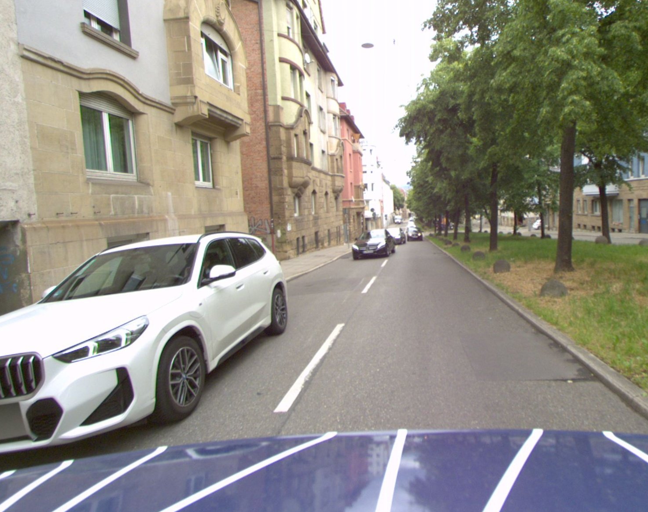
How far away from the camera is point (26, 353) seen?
11.2 ft

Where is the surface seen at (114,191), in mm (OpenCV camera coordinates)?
(-4507, -1477, 10030)

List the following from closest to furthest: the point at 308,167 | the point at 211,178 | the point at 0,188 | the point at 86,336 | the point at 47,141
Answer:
the point at 86,336 → the point at 0,188 → the point at 47,141 → the point at 211,178 → the point at 308,167

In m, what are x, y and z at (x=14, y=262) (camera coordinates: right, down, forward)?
(-5.00, 0.06, 7.92)

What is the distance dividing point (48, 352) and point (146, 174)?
28.1ft

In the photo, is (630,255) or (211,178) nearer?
(630,255)

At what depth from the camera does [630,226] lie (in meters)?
29.4

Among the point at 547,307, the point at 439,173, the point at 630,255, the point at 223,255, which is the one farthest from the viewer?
the point at 439,173

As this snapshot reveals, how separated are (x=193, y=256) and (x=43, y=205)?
5.04m

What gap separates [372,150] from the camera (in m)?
70.5

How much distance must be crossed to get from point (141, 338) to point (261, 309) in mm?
2251

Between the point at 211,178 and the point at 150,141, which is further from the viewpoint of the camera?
the point at 211,178

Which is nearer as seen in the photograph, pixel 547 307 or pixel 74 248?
pixel 547 307

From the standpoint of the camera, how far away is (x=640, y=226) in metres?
27.8

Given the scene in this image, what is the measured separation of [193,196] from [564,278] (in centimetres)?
1073

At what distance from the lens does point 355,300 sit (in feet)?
30.3

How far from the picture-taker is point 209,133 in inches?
558

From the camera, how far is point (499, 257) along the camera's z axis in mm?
13571

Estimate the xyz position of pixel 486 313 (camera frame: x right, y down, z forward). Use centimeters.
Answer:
(309, 108, 715)

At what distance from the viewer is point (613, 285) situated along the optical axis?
7223 millimetres

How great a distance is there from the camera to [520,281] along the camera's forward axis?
9.31m

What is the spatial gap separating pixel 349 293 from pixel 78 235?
5740 mm

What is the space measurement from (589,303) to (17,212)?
978 centimetres
